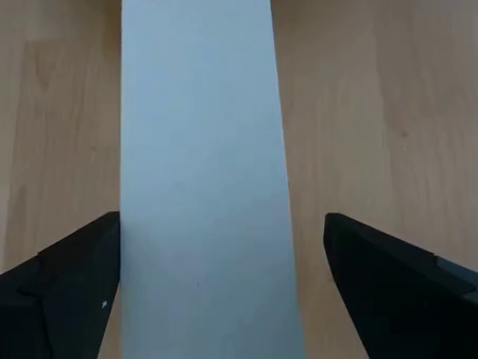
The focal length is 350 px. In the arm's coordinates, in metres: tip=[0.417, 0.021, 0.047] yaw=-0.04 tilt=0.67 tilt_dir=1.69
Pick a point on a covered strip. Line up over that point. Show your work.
Covered strip: pixel (202, 189)
Where the gripper would land: (222, 228)
Gap right in the image ≈ -0.005 m
Gap up in the image ≈ 0.009 m
Image right, in the arm's axes = (cos(yaw), sin(yaw)) = (cos(-0.04), sin(-0.04)) = (0.999, -0.040)
Image up, in the arm's axes = (-sin(yaw), cos(yaw)) = (0.040, 0.999)
Move = gap right × image right + gap up × image up = -0.005 × (0.999, -0.040) + 0.009 × (0.040, 0.999) = (-0.005, 0.009) m
Goal = tip + move = (0.417, 0.021) + (-0.005, 0.009) = (0.412, 0.030) m
Distance to move = √((-0.005)² + 0.009²) = 0.010 m
Lined up already (within 0.02 m)? 0.010 < 0.02, so yes
